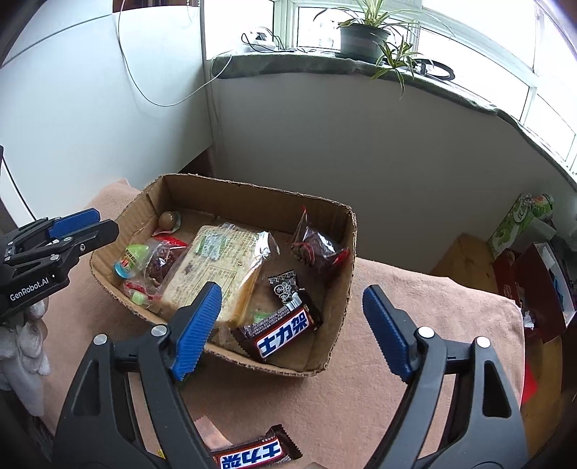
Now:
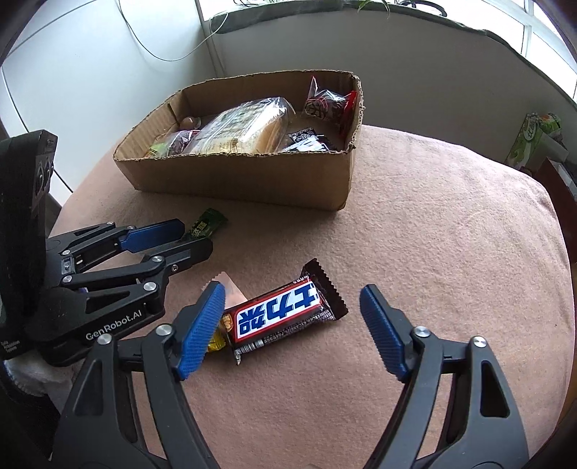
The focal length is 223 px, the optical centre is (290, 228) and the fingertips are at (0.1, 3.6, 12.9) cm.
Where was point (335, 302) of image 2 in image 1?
[293, 451]
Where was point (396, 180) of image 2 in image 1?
[368, 340]
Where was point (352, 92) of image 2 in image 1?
[344, 250]
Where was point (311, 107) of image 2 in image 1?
[297, 253]
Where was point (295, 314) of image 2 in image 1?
[263, 461]
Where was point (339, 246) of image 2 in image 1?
[303, 407]
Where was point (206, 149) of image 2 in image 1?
[184, 293]
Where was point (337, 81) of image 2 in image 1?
[330, 218]
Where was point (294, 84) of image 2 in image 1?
[283, 209]
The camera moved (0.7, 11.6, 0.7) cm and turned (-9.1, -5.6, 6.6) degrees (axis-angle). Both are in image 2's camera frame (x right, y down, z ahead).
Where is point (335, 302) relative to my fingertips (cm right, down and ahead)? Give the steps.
In image 1: (293, 451)
Lens distortion: too large to triangulate
Depth by eye ≈ 13.1 cm
Right of the camera ≈ 2.8 cm
Down from the camera ≈ 4.6 cm
From the fingertips = (right, down, depth) − fingertips = (2.8, 4.6, 13.1) − (0.1, 3.6, 12.9) = (2.7, 1.0, 0.2) cm
Is that point where the fingertips would close? maybe
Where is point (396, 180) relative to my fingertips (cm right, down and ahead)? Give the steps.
In image 1: (368, 340)
Lens distortion: too large to triangulate
Depth by eye ≈ 19.2 cm
Right of the camera ≈ 10.1 cm
Down from the camera ≈ -4.6 cm
From the fingertips = (right, down, depth) − fingertips = (10.1, -4.6, 19.2) − (0.1, 3.6, 12.9) = (10.0, -8.2, 6.3) cm
Is that point where the fingertips would close? no
